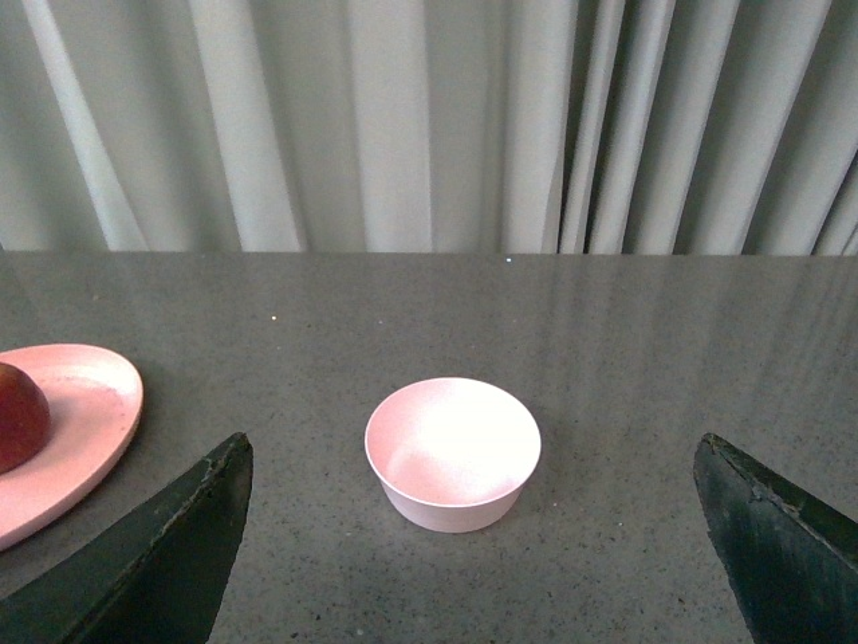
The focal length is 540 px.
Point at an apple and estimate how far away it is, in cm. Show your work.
Pixel: (20, 417)
Edges: (25, 373), (25, 462)
Size in pixels = 462 - 373 = 89 px
Real size ≈ 6.6 cm
Distance = focal length · real size / size in pixels = 540 · 6.6 / 89 = 40.0 cm
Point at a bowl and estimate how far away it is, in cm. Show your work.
Pixel: (455, 455)
Edges: (380, 404), (518, 496)
Size in pixels = √((518 - 380)² + (496 - 404)²) = 166 px
Real size ≈ 12.1 cm
Distance = focal length · real size / size in pixels = 540 · 12.1 / 166 = 39.4 cm
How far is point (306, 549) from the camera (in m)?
0.345
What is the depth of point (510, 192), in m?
0.668
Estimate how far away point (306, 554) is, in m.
0.342
